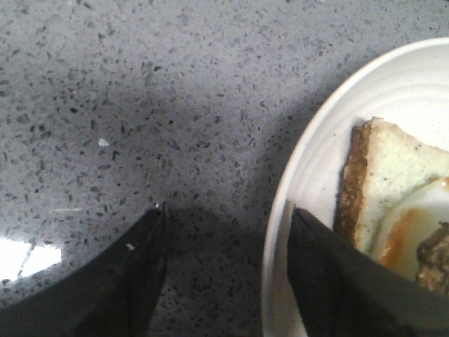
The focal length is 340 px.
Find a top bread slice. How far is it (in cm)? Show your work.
Location: (390, 164)
Edge pixels: (336, 215), (415, 138)
Span in pixels = √((415 - 336)² + (215 - 138)²) = 110 px
Actual span ≈ 4.4 cm
Distance = focal length × actual span / span in pixels = 340 × 4.4 / 110 = 13.6 cm
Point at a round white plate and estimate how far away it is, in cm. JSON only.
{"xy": [401, 88], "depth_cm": 15.3}
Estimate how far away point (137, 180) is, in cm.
12.5
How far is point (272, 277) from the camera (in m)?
0.108
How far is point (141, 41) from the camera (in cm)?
13.2
